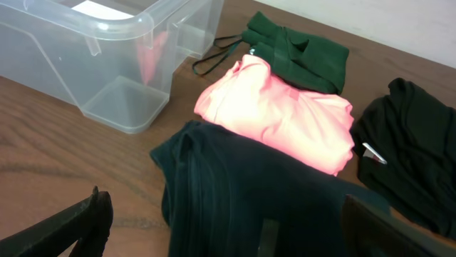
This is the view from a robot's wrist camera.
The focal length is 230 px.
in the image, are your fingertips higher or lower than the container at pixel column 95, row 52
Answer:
Lower
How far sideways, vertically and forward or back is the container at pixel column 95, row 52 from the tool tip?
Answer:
100 mm to the left, 51 mm up, 110 mm forward
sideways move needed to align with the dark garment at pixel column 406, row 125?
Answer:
203 mm to the right
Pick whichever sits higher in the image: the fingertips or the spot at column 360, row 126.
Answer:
The spot at column 360, row 126
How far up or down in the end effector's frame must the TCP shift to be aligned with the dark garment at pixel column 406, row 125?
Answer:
34 mm down
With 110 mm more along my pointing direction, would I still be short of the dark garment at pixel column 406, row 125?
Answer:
Yes
